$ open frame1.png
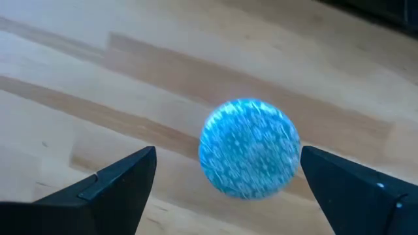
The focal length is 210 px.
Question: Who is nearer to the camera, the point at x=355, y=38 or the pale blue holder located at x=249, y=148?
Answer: Going with the pale blue holder located at x=249, y=148.

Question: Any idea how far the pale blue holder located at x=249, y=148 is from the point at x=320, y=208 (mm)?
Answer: 108 mm

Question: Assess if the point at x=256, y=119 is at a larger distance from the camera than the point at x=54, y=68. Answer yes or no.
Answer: no

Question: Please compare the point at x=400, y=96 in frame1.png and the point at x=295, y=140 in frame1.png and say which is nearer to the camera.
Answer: The point at x=295, y=140 in frame1.png is the nearer one.

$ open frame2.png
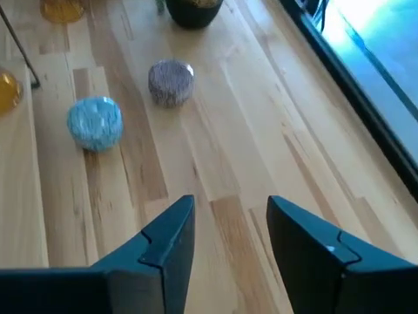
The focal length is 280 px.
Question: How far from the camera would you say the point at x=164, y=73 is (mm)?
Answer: About 383 mm.

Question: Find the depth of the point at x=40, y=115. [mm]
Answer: The point at x=40, y=115 sits about 370 mm away.

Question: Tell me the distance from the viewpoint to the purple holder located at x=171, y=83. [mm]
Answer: That's 376 mm.

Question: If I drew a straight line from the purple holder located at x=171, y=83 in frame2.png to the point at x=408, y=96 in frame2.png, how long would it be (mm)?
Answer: ~1980 mm

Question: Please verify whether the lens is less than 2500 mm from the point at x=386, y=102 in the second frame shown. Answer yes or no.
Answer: yes

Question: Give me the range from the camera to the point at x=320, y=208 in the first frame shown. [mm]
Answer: It's 179 mm away.

